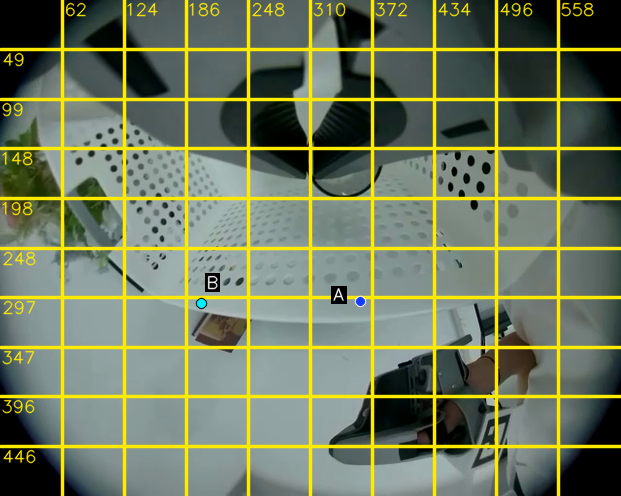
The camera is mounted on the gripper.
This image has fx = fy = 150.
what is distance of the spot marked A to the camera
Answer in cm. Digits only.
8.8
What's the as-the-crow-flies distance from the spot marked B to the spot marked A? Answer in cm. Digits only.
13.6
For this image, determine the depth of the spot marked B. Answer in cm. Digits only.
11.3
